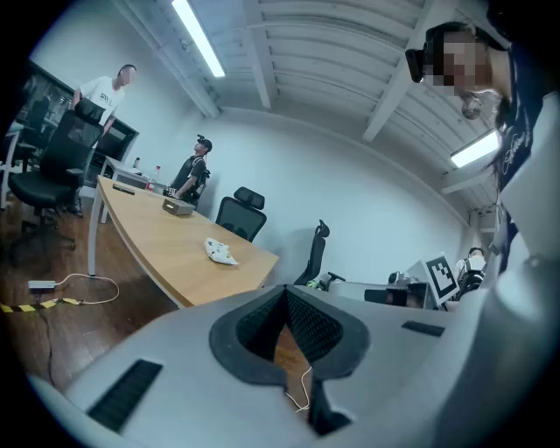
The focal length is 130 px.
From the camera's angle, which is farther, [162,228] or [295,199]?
[295,199]

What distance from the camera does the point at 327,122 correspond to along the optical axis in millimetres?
1706

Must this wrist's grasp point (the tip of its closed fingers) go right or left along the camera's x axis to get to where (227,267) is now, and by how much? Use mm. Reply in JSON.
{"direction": "left", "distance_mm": 214}

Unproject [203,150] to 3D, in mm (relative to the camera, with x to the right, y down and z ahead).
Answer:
(-1082, -997, 1531)

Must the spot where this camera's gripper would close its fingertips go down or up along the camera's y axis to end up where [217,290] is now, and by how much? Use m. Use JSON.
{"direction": "down", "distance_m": 0.129}

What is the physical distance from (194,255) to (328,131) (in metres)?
2.23

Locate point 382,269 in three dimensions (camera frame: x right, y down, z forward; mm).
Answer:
(1448, 676, 1567)

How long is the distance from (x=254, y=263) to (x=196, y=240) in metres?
0.30

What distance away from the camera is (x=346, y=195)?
1.73 metres

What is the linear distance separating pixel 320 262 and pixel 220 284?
144.3 cm

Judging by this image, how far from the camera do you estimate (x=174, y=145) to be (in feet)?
6.64

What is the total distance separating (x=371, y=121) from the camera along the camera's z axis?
1.33m

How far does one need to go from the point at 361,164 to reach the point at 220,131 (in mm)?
2543

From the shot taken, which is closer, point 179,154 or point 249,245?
point 249,245

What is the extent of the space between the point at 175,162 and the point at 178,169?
0.23 metres

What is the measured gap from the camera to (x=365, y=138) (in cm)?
160.8

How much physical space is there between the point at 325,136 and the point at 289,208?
4.289 feet

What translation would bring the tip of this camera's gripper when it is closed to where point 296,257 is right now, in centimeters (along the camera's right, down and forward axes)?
(18.4, 42.6, 162.4)

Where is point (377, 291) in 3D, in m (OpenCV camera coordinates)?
(0.112, 0.082, 0.124)

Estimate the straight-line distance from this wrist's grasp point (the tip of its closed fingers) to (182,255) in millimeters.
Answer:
428

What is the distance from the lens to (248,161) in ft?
6.43

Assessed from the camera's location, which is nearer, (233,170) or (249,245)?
(249,245)

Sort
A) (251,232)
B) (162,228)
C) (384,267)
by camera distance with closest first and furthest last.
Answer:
(162,228) → (251,232) → (384,267)

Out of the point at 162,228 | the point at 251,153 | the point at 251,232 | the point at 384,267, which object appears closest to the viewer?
the point at 162,228

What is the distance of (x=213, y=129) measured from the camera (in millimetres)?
2127

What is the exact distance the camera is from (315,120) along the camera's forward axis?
5.690 feet

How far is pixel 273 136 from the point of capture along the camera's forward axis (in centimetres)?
194.1
